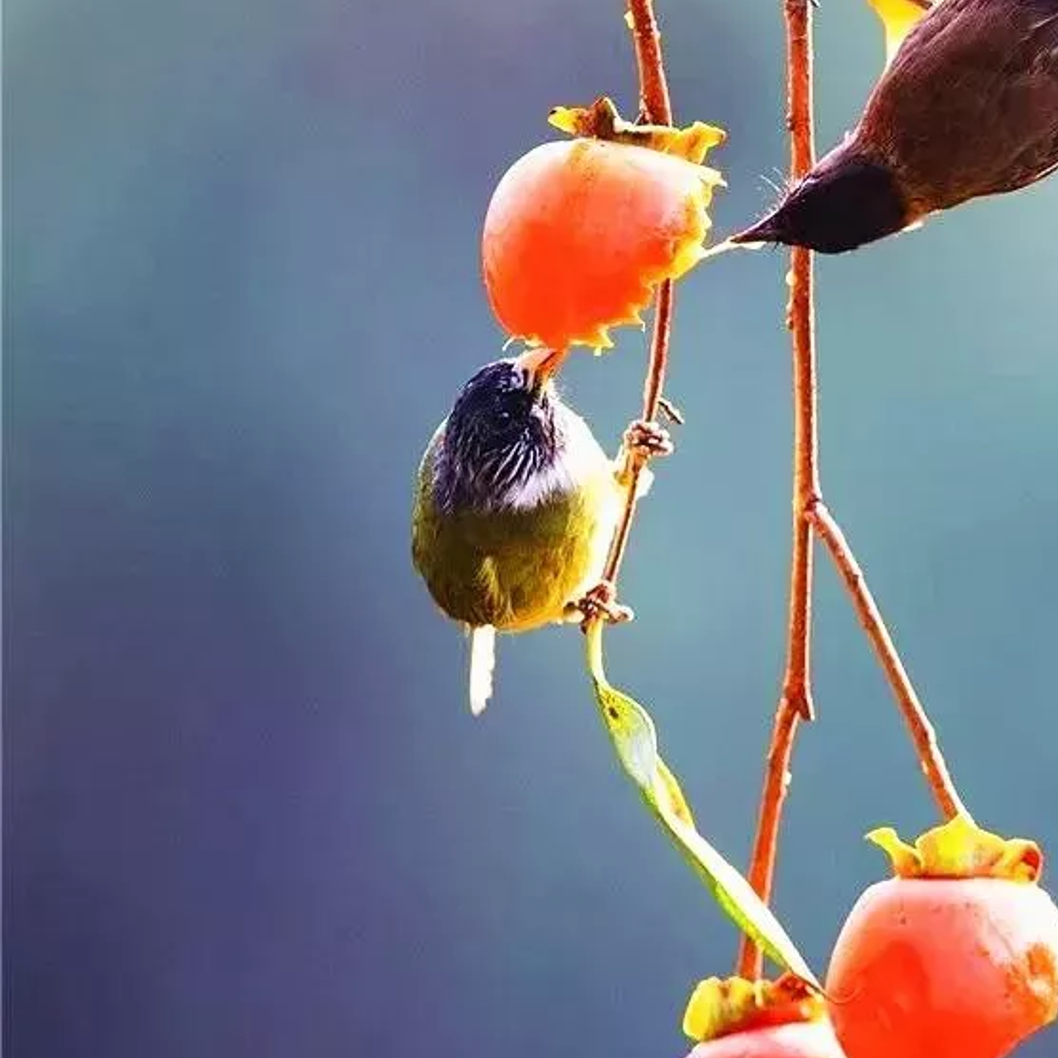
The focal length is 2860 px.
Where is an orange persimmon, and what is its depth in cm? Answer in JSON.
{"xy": [944, 967], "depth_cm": 54.5}
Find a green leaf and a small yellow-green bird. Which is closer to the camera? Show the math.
Green leaf: at (680, 819), depth ≈ 53.2 cm
Small yellow-green bird: at (512, 509), depth ≈ 61.7 cm
Compare the depths: 53.2 < 61.7
Closer: green leaf
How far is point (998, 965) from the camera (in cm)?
55.0
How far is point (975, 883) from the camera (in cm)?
56.1
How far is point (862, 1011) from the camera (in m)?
0.55
